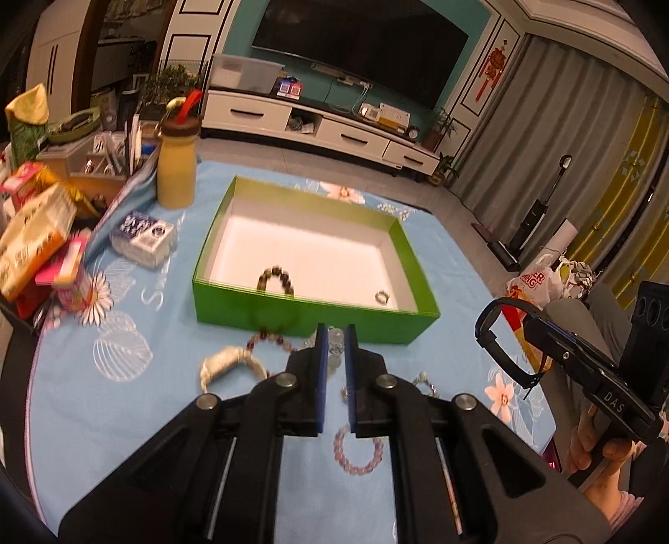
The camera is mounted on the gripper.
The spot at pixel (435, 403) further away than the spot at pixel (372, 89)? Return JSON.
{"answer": false}
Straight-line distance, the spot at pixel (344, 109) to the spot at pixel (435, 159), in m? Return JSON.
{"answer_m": 0.96}
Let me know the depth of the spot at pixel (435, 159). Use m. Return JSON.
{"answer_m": 2.14}
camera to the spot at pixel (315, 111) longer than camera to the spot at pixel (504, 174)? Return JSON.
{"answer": false}
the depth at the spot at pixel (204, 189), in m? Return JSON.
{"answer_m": 0.41}
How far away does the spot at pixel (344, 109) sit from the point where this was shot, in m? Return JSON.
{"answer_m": 1.84}
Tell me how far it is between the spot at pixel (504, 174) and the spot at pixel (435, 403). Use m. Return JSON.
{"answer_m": 2.73}
